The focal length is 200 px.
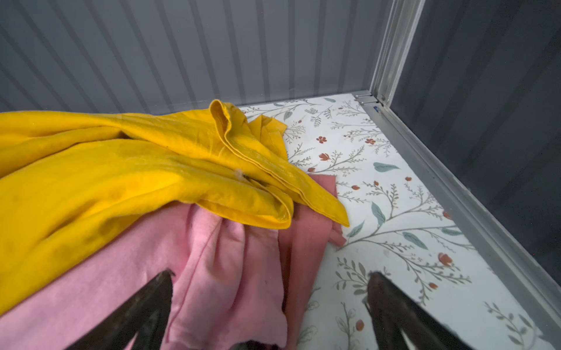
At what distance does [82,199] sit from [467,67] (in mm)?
425

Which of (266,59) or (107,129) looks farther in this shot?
(266,59)

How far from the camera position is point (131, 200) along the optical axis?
0.099 m

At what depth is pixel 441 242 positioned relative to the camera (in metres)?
0.197

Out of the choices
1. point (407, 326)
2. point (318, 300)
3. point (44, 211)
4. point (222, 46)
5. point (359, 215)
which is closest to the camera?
point (407, 326)

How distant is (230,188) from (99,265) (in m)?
0.076

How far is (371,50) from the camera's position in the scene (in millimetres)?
406

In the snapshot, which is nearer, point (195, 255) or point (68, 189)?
point (68, 189)

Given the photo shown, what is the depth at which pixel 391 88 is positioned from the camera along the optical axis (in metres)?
0.426

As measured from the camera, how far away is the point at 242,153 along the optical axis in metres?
0.169

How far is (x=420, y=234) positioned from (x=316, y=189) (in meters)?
0.117

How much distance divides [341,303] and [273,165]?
0.128 metres

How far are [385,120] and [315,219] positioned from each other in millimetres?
278

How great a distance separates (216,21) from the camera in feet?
1.165

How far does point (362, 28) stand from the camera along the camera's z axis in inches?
14.89

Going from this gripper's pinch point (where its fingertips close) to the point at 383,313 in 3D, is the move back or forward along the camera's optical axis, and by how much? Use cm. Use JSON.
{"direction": "back", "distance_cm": 1.7}

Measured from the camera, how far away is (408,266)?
18.5 centimetres

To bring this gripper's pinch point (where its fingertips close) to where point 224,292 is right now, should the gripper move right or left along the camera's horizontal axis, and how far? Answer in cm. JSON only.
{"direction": "left", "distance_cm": 2.9}

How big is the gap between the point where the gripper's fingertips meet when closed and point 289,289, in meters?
0.081

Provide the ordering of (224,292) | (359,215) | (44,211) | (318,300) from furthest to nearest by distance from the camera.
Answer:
(359,215) > (318,300) > (224,292) > (44,211)

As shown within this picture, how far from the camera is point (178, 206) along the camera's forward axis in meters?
0.146

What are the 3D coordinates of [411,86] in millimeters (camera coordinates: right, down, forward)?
(269, -150, 375)

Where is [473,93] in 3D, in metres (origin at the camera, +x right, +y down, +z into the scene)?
(0.272, -0.097, 0.264)

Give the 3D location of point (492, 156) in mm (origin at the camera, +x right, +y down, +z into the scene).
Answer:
(281, -17, 249)

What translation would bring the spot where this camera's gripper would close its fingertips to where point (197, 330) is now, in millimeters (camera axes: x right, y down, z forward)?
(-40, 34, 16)

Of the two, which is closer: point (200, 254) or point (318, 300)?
point (200, 254)

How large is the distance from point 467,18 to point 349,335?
1.263 ft
